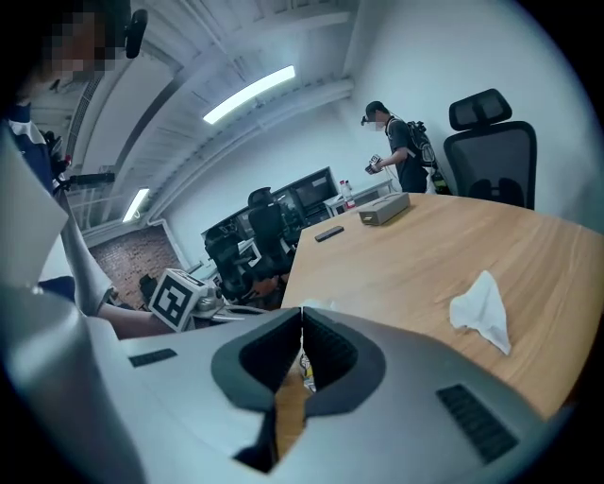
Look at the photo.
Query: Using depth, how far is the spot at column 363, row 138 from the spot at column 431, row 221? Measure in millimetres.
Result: 2515 mm.
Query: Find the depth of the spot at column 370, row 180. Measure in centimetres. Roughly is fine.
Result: 247 cm.
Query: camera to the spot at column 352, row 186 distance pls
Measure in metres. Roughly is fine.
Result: 2.72 m.
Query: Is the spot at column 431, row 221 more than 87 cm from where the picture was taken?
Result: No.
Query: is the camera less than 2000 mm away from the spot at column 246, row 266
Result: Yes.
